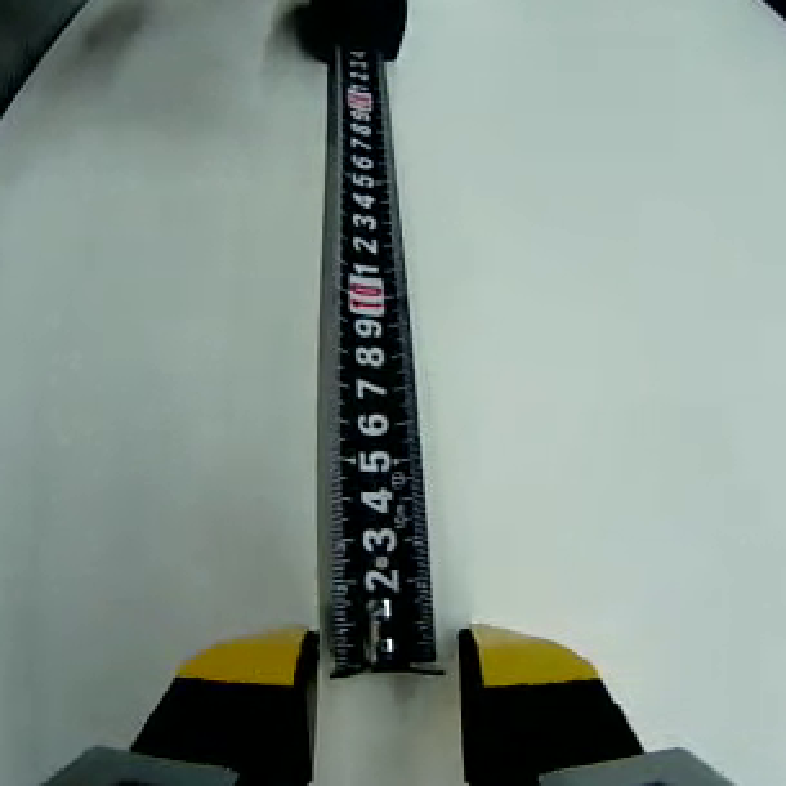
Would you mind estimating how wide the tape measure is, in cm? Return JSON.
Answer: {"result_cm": 2.2}
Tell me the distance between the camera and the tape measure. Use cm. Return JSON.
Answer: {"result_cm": 11.7}
